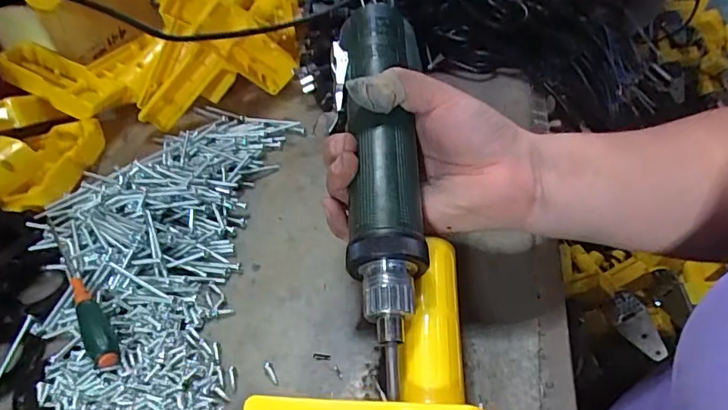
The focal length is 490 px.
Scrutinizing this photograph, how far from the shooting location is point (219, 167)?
16.91 inches

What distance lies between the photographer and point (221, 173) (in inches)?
16.56

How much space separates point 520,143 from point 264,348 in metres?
0.200

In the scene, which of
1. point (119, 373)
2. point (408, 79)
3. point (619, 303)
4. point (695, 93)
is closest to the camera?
point (408, 79)

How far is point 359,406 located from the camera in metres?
0.217

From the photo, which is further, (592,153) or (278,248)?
(278,248)

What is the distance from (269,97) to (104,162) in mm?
182

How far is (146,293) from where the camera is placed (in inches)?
13.13

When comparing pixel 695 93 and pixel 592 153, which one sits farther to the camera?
pixel 695 93

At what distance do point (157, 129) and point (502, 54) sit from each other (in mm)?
371

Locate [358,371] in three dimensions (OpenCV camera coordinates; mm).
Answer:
(-3, 98, 289)

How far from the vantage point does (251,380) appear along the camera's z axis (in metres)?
0.295

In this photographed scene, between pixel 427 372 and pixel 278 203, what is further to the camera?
pixel 278 203

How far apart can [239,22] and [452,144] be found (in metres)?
0.318

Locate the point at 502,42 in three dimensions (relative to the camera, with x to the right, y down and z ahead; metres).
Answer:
(0.148, -0.173, 0.521)

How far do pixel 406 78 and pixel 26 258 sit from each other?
31.3 cm

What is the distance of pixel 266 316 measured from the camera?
332mm

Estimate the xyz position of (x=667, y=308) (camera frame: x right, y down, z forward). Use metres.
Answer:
(0.588, 0.200, 0.947)

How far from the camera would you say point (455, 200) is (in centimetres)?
26.9

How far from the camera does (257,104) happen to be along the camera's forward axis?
0.546 meters

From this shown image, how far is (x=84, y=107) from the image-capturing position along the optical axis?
1.588 ft

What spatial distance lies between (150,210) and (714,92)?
1.679m

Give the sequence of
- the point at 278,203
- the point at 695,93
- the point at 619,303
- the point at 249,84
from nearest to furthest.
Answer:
the point at 278,203 < the point at 249,84 < the point at 619,303 < the point at 695,93
